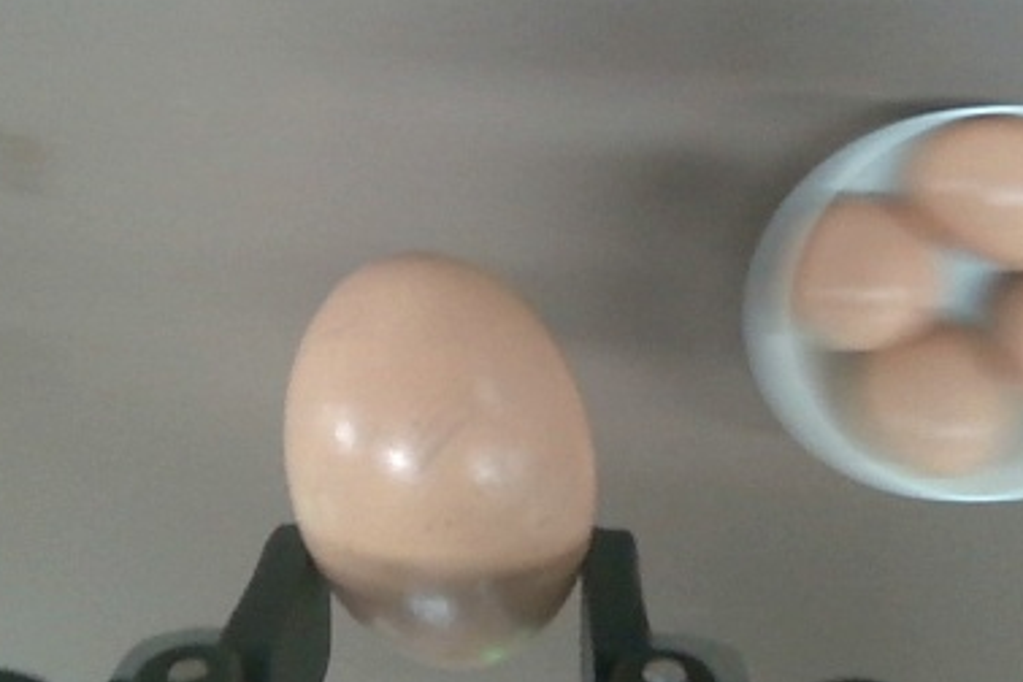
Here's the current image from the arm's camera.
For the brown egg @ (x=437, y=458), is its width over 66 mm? no
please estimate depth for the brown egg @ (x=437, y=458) ~136 mm
